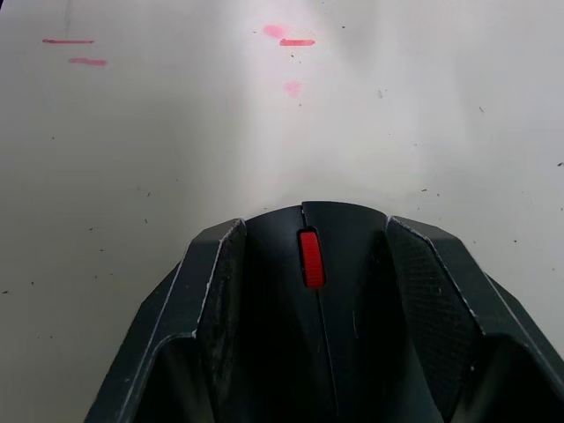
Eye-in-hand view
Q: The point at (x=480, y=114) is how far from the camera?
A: 12.4 centimeters, roughly.
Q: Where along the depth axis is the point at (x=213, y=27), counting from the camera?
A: 13.9 centimeters.
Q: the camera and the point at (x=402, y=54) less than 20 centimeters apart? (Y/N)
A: Y
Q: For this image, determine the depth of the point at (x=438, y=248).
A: The camera is 7.0 centimeters from the point at (x=438, y=248).
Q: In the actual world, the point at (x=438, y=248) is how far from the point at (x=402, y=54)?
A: Just about 9.4 centimeters.
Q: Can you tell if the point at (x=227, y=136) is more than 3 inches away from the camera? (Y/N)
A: Y
